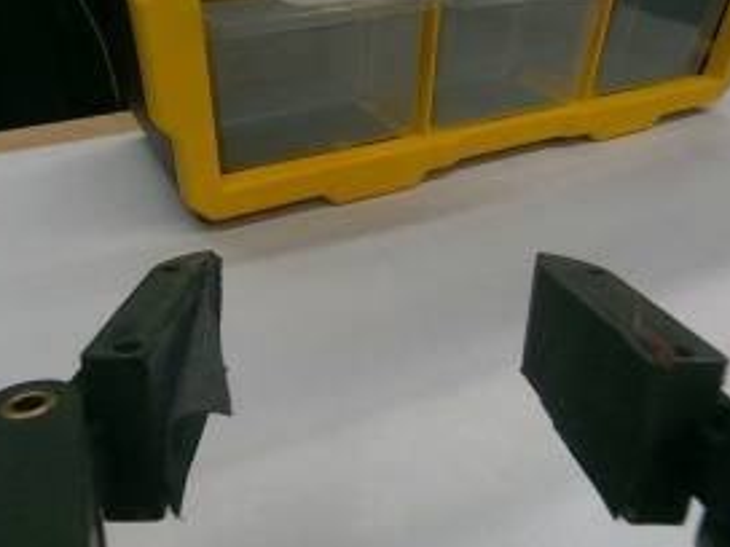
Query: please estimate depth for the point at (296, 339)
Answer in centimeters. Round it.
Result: 22 cm
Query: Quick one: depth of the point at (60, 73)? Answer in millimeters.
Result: 1542 mm
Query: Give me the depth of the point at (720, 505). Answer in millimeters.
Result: 71 mm
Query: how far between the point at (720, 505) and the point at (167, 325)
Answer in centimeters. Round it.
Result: 7 cm
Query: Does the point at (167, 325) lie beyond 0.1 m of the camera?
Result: No
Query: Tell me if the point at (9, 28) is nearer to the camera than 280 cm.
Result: Yes
